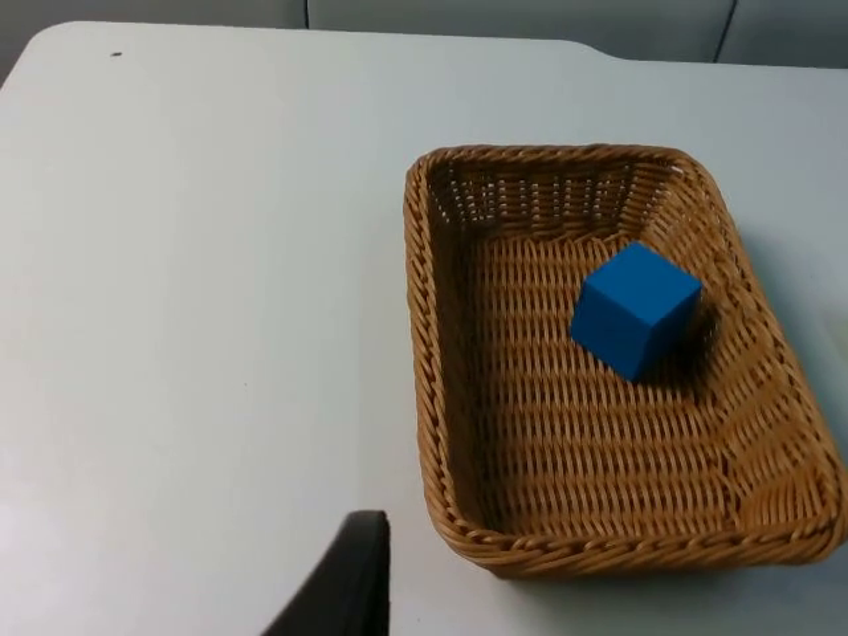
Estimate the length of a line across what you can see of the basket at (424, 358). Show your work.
Real size ≈ 19.8 cm
Edges: (414, 367), (788, 346)
Apparent size = √((788 − 414)² + (367 − 346)²) = 375 px
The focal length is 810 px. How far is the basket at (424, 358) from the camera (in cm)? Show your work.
Depth = focal length × real size / apparent size = 810 × 19.8 / 375 = 42.8 cm
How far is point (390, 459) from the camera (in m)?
0.457
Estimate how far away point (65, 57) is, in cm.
70.9
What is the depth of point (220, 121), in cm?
65.9
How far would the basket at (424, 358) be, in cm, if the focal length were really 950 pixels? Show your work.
Depth = focal length × real size / apparent size = 950 × 19.8 / 375 = 50.2 cm
